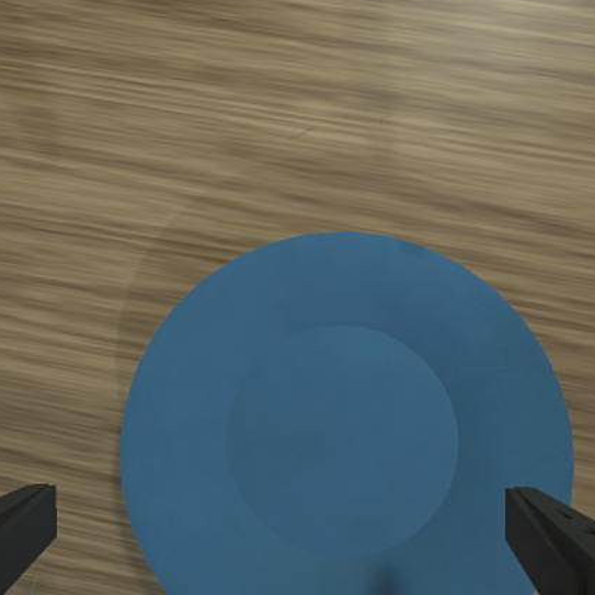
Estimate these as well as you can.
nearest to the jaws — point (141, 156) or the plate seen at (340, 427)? the plate
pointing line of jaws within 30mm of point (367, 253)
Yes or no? no
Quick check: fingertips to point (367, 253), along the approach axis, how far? around 44mm
